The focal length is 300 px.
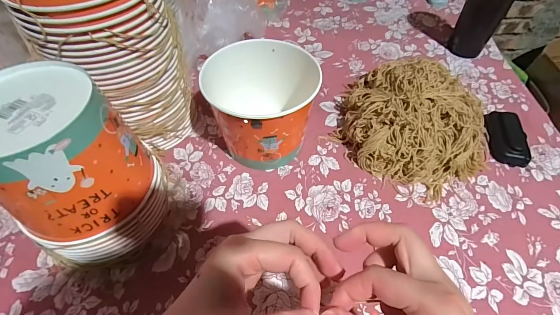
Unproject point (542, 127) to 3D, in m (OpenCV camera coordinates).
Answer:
(0.456, -0.051, 0.529)

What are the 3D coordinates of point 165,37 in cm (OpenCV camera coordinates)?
(-15.2, -16.0, 40.5)

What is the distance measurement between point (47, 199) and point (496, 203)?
559 mm

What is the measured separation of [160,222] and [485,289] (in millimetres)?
421

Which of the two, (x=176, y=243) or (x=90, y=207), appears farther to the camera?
(x=176, y=243)

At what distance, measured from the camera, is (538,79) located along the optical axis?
1.040 meters

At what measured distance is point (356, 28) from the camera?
72.5cm

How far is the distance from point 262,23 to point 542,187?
22.59 inches

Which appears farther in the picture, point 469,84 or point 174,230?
point 469,84

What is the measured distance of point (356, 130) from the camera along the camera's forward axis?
1.557 feet

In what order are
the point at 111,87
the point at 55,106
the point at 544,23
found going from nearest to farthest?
1. the point at 55,106
2. the point at 111,87
3. the point at 544,23

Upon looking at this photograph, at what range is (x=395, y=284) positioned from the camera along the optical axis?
0.190 m

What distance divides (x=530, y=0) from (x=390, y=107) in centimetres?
105.7

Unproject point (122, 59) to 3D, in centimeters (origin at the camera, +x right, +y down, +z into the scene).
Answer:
(-19.1, -11.8, 36.9)

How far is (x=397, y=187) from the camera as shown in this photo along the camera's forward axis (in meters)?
0.459

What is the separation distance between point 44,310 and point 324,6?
2.680 feet

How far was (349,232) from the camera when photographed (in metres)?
0.228

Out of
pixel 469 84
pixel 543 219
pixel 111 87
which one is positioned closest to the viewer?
pixel 111 87

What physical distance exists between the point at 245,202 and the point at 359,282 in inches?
10.47

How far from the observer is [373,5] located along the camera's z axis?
787mm

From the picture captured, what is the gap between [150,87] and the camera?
412 mm

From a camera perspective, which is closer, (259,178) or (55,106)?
(55,106)

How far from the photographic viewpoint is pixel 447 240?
1.345 ft
